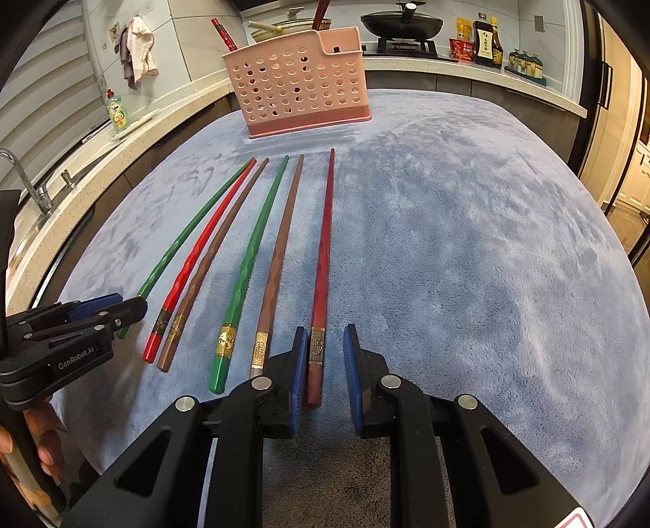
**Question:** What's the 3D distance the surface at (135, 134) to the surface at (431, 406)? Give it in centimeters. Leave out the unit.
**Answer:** 72.7

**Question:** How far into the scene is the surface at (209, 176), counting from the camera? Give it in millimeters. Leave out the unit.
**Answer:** 272

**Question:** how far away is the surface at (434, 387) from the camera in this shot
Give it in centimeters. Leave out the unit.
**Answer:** 9.9

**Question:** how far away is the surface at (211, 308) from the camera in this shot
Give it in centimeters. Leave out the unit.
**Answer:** 14.8

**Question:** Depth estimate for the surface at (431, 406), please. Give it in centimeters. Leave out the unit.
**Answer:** 6.9

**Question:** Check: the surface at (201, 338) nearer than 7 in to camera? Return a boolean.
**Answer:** true

